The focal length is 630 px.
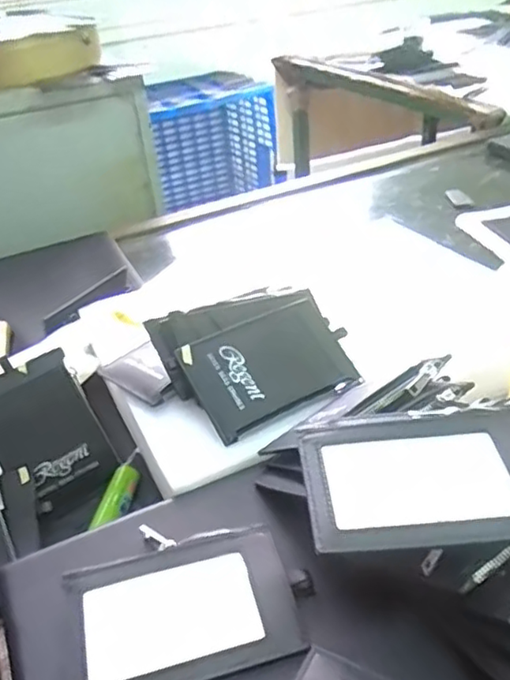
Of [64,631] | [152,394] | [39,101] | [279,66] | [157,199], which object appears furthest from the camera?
[279,66]

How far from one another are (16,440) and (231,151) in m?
2.003

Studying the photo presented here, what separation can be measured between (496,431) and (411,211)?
578 millimetres

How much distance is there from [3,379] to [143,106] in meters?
0.673

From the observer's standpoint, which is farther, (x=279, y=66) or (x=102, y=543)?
(x=279, y=66)

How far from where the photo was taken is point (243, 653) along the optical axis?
280 mm

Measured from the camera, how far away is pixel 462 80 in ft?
3.869

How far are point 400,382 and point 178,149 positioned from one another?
2.078m

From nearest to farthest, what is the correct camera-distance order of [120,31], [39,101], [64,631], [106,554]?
[64,631] → [106,554] → [39,101] → [120,31]

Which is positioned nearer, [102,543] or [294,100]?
[102,543]

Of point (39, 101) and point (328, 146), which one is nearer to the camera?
point (39, 101)

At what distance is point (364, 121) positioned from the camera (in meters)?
1.799

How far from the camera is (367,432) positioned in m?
0.303

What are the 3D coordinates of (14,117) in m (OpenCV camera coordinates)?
(-0.345, -0.320, 0.911)

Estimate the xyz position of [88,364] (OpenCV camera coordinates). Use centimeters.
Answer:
(-14.4, 2.2, 54.1)

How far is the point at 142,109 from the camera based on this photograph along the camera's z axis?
3.252 ft

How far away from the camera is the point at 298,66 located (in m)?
1.606

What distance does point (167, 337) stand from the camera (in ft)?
1.411

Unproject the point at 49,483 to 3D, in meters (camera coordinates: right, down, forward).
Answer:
(-0.146, 0.102, 0.442)

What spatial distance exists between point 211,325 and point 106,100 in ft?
2.166

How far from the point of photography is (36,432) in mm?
443

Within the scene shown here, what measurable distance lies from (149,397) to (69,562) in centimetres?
13.0

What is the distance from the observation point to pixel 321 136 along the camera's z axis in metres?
1.790
